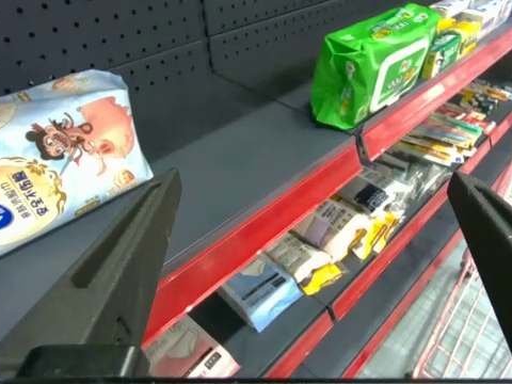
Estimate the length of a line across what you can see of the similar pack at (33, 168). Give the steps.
Real size ≈ 12.3 cm
Edge pixels: (10, 94), (52, 228)
Size in pixels = √((52 - 10)² + (228 - 94)²) = 140 px
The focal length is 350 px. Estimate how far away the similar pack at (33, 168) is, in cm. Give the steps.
Depth = focal length × real size / size in pixels = 350 × 12.3 / 140 = 30.8 cm
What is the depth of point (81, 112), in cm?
29.9
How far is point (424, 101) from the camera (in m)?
0.525
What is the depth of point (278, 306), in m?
0.686
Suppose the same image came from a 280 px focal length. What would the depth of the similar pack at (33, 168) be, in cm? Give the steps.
Depth = focal length × real size / size in pixels = 280 × 12.3 / 140 = 24.6 cm
